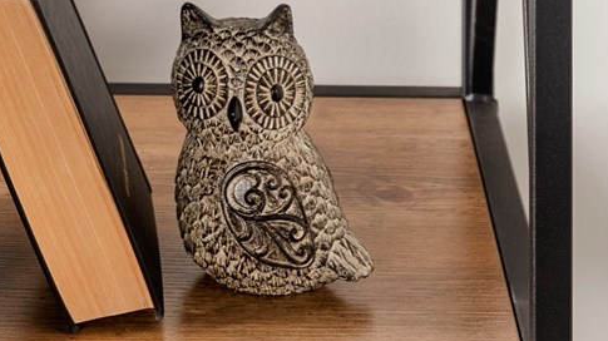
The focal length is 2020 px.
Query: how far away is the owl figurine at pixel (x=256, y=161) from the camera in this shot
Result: It's roughly 84.9 centimetres from the lens.
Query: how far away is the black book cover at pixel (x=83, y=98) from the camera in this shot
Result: It's roughly 83.5 centimetres from the lens.
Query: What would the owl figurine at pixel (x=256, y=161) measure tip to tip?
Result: Around 12.8 centimetres, longest side.
